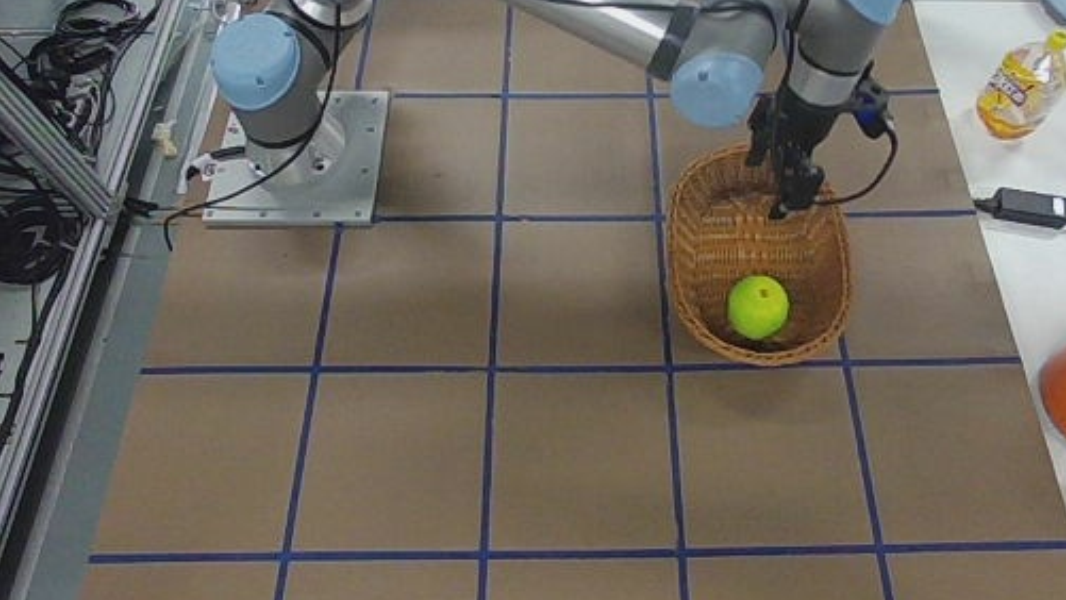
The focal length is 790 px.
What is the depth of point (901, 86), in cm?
130.2
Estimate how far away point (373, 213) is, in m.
1.183
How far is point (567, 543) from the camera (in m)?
0.954
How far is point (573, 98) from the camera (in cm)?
130.1
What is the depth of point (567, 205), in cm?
119.6
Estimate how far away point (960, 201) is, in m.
1.191
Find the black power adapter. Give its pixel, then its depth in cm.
(1026, 207), 125.6 cm
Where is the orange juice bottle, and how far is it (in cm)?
(1026, 90), 125.9 cm
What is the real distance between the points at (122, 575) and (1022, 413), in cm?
114.2
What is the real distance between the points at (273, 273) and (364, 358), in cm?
20.2
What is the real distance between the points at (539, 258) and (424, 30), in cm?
50.7
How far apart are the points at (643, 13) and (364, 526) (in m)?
0.687
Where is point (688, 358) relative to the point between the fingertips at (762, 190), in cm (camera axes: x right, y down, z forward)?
-8.6, 22.4, 6.4
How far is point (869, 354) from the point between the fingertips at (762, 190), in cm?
27.9
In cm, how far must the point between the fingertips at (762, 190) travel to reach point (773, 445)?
32.8
